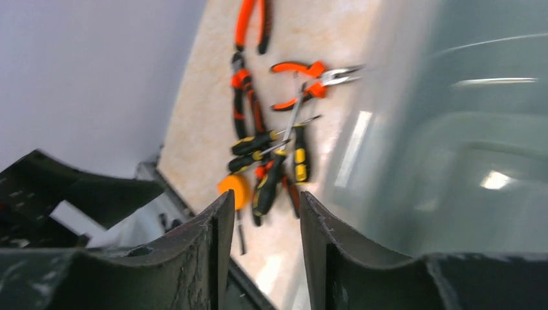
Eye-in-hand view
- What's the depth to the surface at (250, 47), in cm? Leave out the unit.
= 47.5
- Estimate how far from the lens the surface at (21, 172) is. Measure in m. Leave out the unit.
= 0.244
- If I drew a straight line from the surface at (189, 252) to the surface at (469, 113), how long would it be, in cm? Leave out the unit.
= 31.2
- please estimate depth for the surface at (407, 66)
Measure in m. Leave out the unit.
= 0.319
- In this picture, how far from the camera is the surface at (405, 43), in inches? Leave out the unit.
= 12.6
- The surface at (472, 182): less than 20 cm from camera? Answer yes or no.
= no
